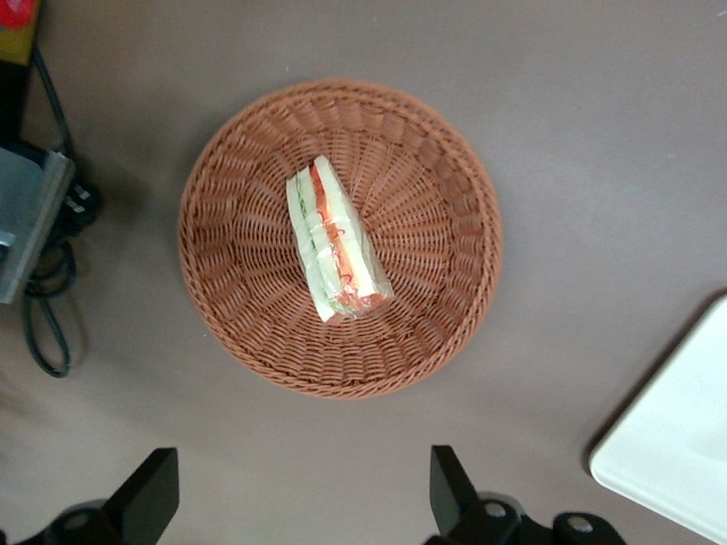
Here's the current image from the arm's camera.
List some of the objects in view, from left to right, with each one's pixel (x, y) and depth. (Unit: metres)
1. wrapped sandwich: [344, 275], 0.337 m
2. brown wicker basket: [427, 204], 0.428 m
3. white plastic tray: [667, 453], 0.500 m

